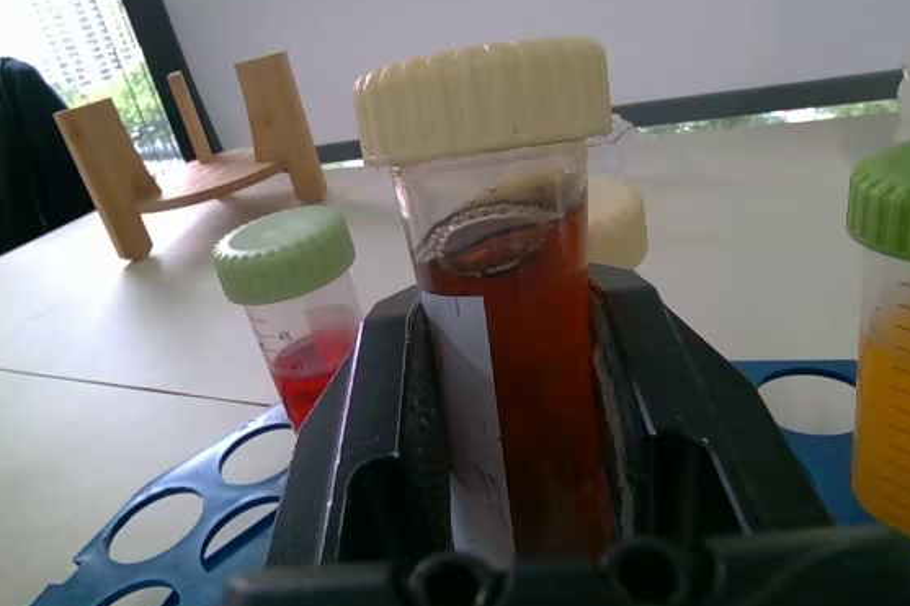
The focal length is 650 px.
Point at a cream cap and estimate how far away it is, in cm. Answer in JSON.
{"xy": [490, 97], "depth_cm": 7.1}
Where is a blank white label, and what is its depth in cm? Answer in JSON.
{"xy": [481, 513], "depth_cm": 8.8}
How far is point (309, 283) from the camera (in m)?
0.177
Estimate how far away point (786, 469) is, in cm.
6.5
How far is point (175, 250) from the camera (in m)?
0.576
